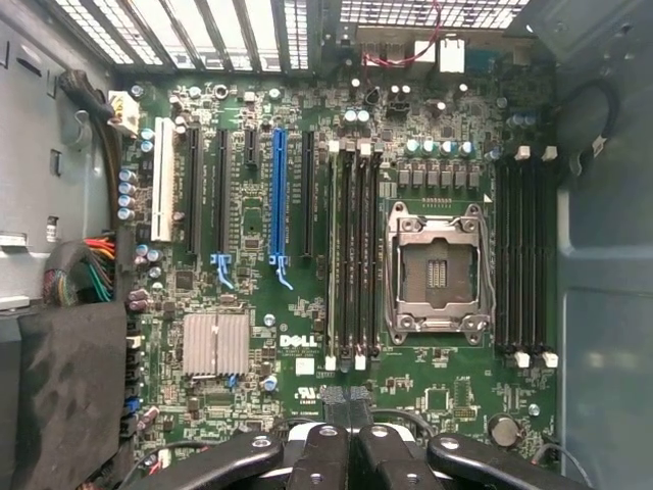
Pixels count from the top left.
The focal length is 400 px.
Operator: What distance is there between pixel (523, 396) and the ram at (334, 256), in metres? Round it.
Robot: 0.18 m
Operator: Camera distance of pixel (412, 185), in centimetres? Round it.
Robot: 30 cm
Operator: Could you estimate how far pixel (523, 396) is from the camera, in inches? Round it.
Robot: 12 in
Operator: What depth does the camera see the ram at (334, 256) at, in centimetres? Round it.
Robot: 29 cm
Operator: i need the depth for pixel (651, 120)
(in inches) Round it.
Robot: 9 in
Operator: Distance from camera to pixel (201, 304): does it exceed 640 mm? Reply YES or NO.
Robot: NO
